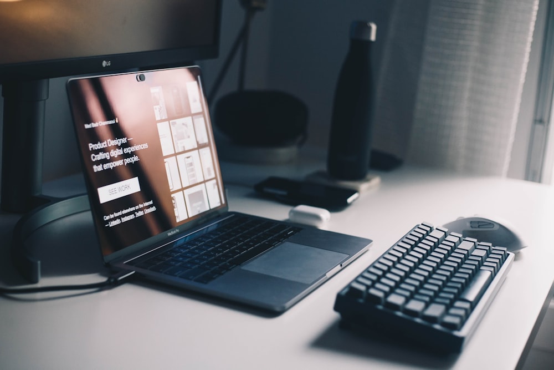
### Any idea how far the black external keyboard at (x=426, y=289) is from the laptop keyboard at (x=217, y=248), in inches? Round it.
Somewhere around 10in.

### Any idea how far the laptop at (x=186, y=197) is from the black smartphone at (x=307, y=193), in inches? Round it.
Somewhere around 9in.

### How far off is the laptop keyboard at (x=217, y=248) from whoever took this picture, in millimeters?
Around 1032mm.

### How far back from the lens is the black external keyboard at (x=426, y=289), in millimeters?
That's 914mm.

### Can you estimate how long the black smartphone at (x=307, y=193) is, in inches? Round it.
My estimate is 5in.

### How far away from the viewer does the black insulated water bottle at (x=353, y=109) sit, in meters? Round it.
1.32m from the camera.

